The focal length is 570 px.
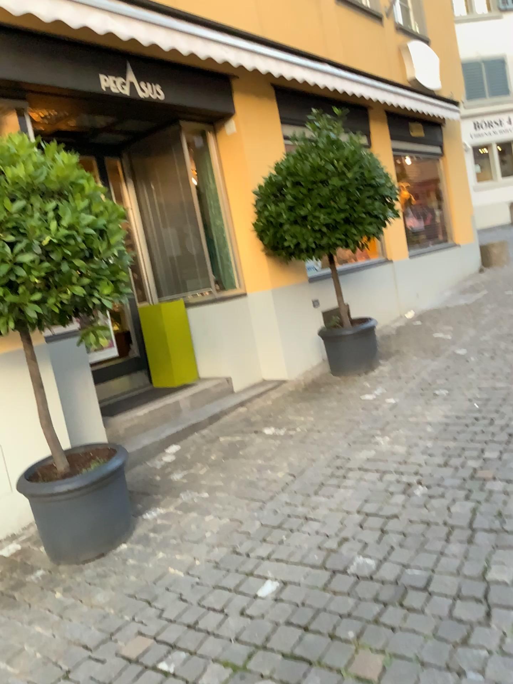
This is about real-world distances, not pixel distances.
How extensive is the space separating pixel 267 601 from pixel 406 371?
10.2 ft

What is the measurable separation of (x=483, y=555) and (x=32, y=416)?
8.48 feet

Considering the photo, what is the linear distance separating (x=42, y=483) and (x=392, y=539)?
1.66 meters

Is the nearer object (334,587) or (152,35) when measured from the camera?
(334,587)

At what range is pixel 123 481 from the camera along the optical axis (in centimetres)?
299

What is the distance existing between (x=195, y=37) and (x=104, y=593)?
402 centimetres

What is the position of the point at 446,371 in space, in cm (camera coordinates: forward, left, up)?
(475, -159, -31)

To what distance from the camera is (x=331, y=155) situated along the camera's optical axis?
15.6 ft

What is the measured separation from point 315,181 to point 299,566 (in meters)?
3.33

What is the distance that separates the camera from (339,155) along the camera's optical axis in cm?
473

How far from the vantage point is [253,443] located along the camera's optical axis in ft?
13.2

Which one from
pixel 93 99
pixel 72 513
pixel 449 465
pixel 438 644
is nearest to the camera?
pixel 438 644

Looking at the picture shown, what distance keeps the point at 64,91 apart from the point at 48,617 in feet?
10.7

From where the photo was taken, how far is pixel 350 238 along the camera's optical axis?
485 cm

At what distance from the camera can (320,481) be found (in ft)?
10.5

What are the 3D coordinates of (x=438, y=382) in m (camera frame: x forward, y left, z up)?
(4.52, -1.45, -0.38)

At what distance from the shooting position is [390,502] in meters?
2.79

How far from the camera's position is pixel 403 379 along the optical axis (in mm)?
4773

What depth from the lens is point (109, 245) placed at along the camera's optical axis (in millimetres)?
2637

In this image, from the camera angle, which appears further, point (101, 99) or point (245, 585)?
point (101, 99)

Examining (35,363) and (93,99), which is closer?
(35,363)

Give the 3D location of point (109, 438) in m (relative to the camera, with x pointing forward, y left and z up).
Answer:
(4.32, 1.10, -0.78)

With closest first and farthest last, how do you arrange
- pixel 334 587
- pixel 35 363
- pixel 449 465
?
pixel 334 587, pixel 449 465, pixel 35 363
